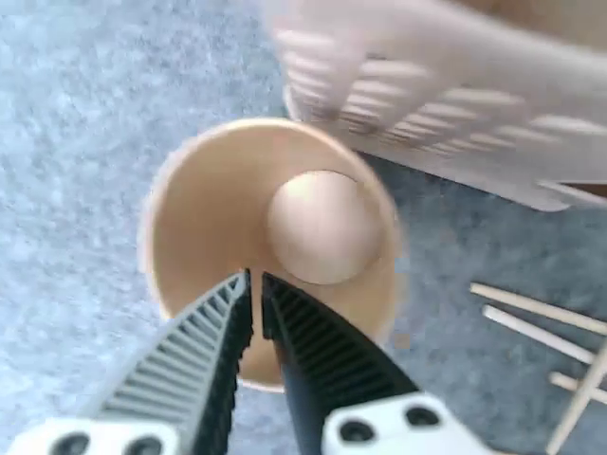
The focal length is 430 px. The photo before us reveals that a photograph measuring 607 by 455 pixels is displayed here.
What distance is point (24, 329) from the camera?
226 mm

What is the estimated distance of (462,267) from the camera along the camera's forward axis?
200 millimetres

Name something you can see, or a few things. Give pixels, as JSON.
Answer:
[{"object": "paper cup", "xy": [200, 228]}, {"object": "basket", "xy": [427, 85]}]

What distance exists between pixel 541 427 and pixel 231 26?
244 mm

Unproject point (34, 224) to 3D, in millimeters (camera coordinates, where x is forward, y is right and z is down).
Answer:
(215, -134, -3)

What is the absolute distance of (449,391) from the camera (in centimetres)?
21.2

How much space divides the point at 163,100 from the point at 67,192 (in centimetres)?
6.6

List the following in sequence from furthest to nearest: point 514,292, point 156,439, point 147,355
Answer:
1. point 514,292
2. point 147,355
3. point 156,439

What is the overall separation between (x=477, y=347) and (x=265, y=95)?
0.516 ft

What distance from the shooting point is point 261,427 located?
0.739 ft

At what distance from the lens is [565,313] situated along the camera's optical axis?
0.200 metres

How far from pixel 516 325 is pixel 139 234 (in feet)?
0.614

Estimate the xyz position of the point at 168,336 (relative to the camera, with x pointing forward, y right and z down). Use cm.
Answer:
(10.0, -3.1, 2.5)

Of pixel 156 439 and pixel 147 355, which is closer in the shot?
pixel 156 439

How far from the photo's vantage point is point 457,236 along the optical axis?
0.654 feet

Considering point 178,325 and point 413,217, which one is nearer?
point 178,325

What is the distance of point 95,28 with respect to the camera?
0.654 ft

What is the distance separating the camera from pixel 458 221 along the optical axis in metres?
0.199
